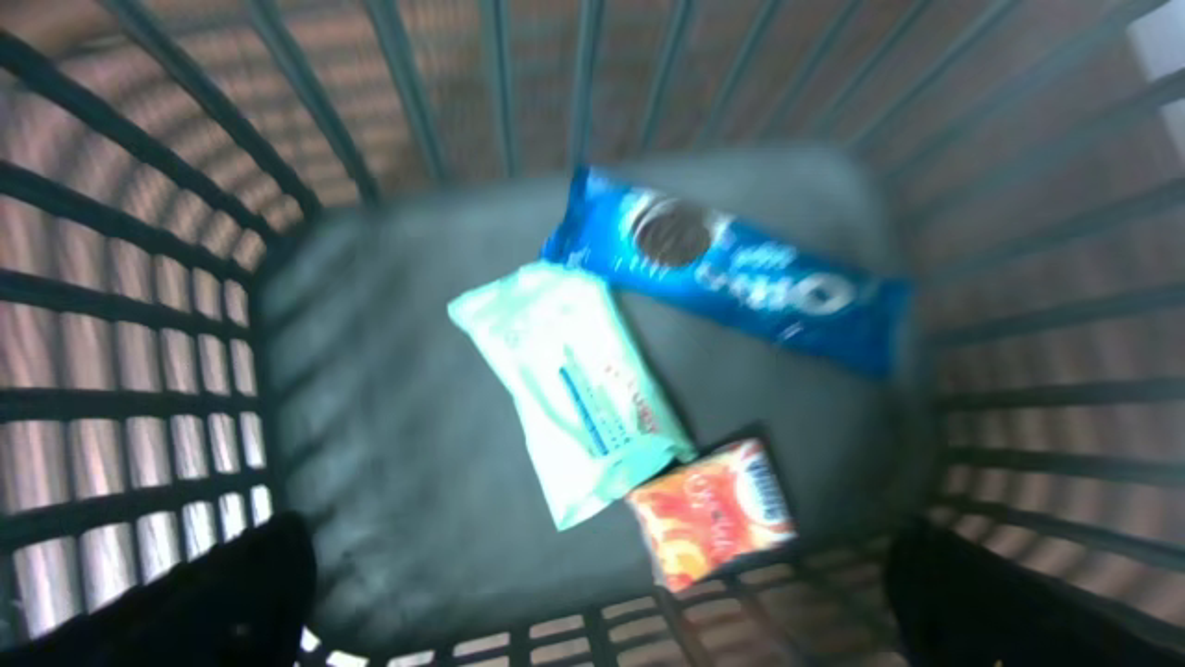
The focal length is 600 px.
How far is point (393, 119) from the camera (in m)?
0.25
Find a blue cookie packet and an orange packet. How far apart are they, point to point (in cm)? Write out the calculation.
Blue cookie packet: pixel (669, 249), depth ~ 32.3 cm
Orange packet: pixel (713, 517), depth ~ 29.7 cm
Gap across the image ~ 13.8 cm
Depth gap = 32.3 - 29.7 = 2.6 cm
Distance = sqrt(gap across the image**2 + depth gap**2) = sqrt(13.8**2 + 2.6**2) = 14.0 cm
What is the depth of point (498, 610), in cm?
30.6
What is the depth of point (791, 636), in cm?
24.4
